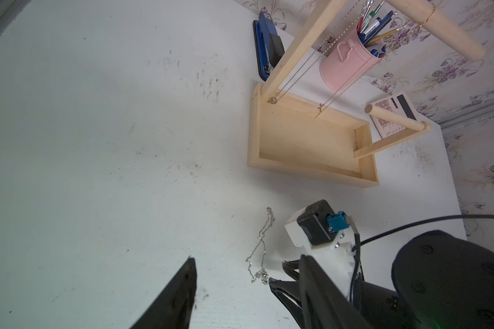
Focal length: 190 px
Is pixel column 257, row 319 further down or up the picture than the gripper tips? down
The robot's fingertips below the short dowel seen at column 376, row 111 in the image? yes
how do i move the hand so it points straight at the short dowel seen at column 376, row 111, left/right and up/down right: 19.5 centimetres, then up: 1.9 centimetres
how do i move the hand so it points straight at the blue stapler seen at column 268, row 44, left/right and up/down right: 3.6 centimetres, then up: 11.3 centimetres
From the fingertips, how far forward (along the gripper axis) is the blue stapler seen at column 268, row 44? ~38.8 centimetres
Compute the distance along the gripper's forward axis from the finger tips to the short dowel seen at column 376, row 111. ~22.9 centimetres
